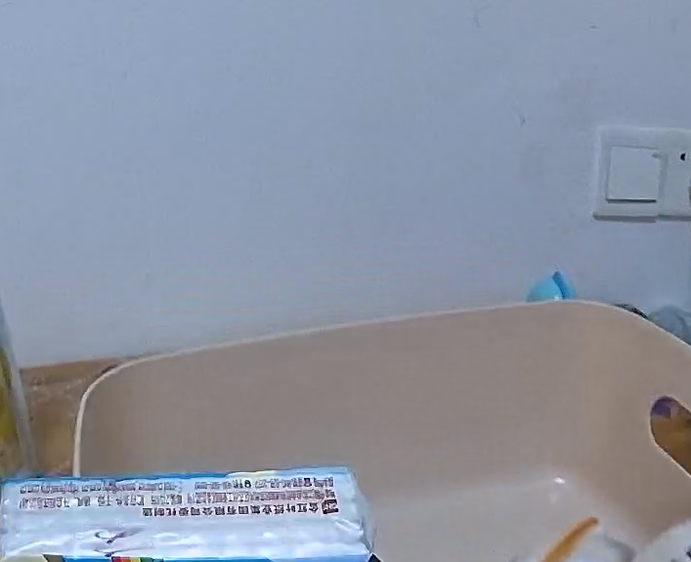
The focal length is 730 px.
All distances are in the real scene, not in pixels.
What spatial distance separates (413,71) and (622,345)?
0.292m

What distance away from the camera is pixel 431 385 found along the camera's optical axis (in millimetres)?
384

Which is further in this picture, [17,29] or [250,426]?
[17,29]

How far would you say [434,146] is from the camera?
605 millimetres

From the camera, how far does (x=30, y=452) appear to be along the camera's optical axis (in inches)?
15.36

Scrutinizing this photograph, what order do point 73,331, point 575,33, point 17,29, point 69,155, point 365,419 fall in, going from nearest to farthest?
point 365,419 < point 17,29 < point 69,155 < point 73,331 < point 575,33

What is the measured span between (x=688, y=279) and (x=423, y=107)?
38.0cm

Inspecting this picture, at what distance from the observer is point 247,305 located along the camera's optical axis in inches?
23.55

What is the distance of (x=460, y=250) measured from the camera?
2.119 feet

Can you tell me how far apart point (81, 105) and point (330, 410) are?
30.2 centimetres

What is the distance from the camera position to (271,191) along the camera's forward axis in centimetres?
57.3

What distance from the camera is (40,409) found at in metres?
0.492

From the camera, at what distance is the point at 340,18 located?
0.545 metres

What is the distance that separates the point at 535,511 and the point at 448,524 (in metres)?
0.056

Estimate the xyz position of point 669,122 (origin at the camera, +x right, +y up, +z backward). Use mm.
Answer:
(332, 164, -677)

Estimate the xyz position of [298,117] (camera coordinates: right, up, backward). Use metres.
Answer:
(-0.033, 0.127, -0.560)

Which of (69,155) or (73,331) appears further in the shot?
(73,331)

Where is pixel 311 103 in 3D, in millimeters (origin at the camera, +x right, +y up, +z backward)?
(-23, 139, -560)

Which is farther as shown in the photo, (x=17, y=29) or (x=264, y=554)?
(x=17, y=29)

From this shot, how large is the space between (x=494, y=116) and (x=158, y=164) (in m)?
0.285

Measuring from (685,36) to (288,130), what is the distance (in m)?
0.424

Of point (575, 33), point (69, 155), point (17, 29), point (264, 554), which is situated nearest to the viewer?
point (264, 554)

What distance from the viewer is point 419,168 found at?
60.8cm
